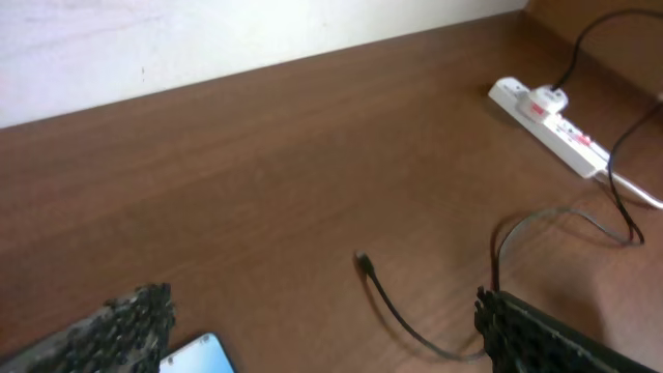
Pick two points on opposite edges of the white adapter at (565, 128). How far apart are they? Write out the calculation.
Real size ≈ 20.4 cm
Opposite edges: (507, 78), (606, 164)
Size in the image = √((606 − 507)² + (164 − 78)²) = 131 px
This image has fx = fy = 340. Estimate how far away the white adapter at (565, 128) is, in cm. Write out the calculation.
Depth = focal length × real size / size in the image = 340 × 20.4 / 131 = 52.9 cm
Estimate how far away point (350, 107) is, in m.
0.490
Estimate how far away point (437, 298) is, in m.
0.344
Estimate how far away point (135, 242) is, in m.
0.313
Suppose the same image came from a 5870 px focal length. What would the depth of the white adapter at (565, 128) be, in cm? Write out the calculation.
Depth = focal length × real size / size in the image = 5870 × 20.4 / 131 = 914.1 cm
